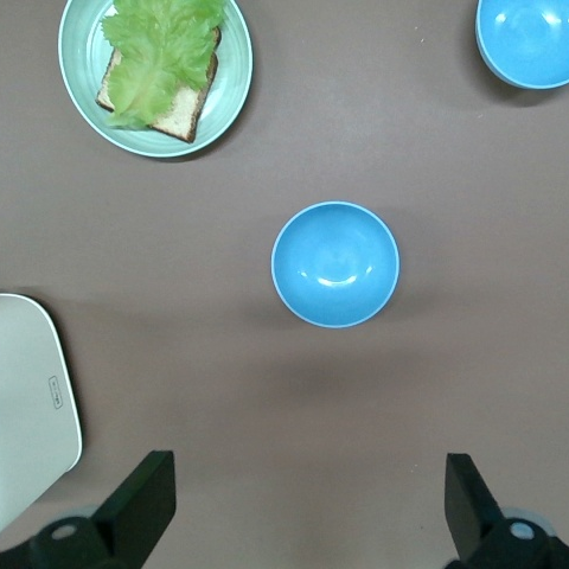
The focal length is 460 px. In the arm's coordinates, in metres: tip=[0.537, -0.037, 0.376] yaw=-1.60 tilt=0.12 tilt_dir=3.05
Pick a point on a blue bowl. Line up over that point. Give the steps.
Blue bowl: at (336, 263)
Going straight down, the gripper lands at: (334, 276)
Error right in the image ≈ 0.003 m
Error up in the image ≈ 0.014 m
Image right, in the arm's axes = (cos(yaw), sin(yaw)) = (cos(-1.60), sin(-1.60)) = (-0.029, -1.000)
Image up, in the arm's axes = (-sin(yaw), cos(yaw)) = (1.000, -0.029)
Move = error right × image right + error up × image up = 0.003 × (-0.029, -1.000) + 0.014 × (1.000, -0.029) = (0.014, -0.003) m
New position = tip + move = (0.537, -0.037) + (0.014, -0.003) = (0.551, -0.040) m
Distance to move = √(0.014² + (-0.003)²) = 0.014 m
Lined up before moving (within 0.02 m)? 0.014 < 0.02, so yes
